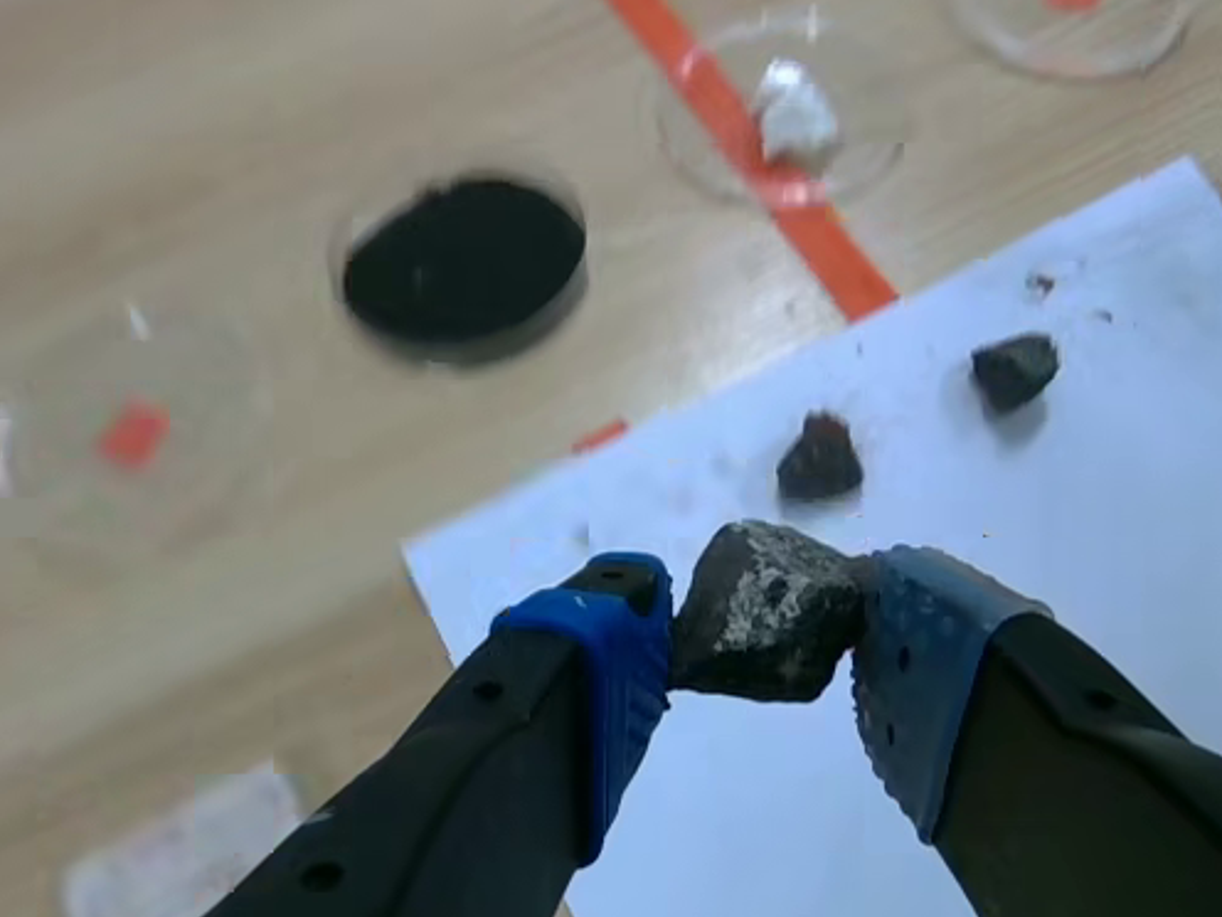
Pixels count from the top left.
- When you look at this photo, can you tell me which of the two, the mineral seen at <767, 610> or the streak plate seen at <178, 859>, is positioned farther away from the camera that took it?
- I'd go with the streak plate.
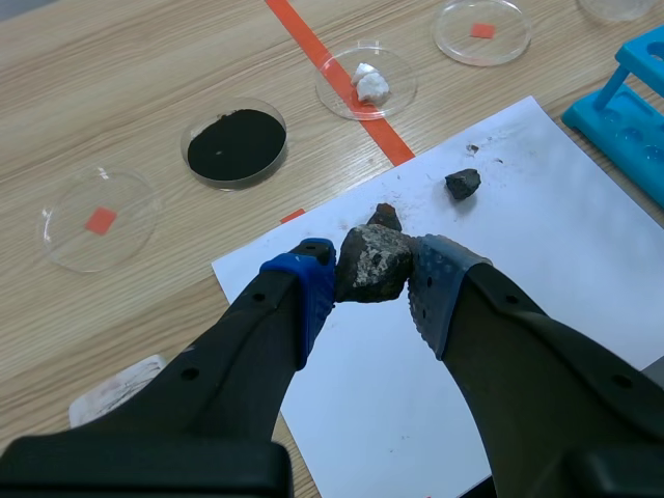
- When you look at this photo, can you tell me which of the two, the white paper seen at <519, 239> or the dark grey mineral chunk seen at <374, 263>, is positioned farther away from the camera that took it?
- I'd go with the white paper.
